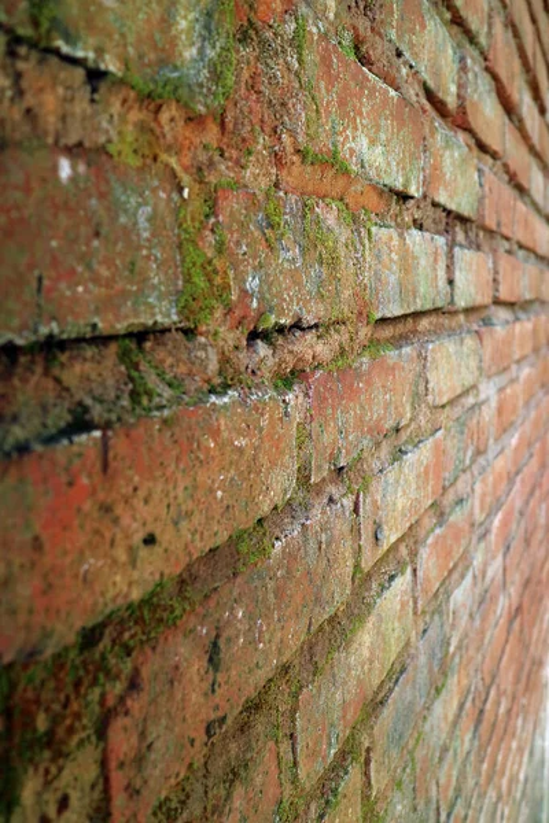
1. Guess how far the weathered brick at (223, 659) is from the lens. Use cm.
About 52.3 cm.
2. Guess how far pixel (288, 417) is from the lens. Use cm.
About 58.1 cm.
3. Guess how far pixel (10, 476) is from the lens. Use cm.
About 39.8 cm.
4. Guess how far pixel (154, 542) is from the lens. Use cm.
About 46.7 cm.
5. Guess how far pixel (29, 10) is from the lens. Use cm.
About 40.1 cm.
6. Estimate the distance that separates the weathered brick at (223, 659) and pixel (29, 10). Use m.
About 0.293 m.
